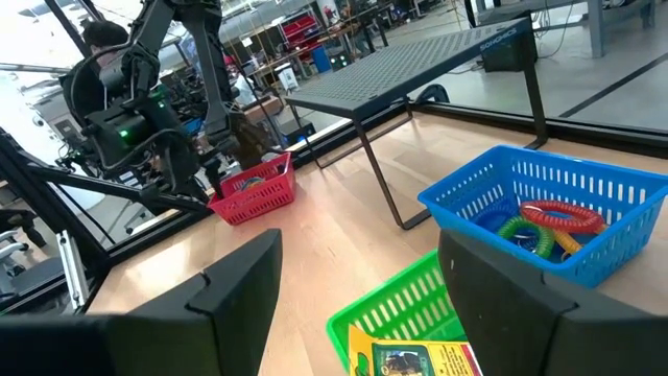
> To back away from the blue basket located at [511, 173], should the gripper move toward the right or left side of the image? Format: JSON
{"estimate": "left"}
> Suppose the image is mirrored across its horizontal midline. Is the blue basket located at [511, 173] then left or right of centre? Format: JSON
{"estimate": "right"}
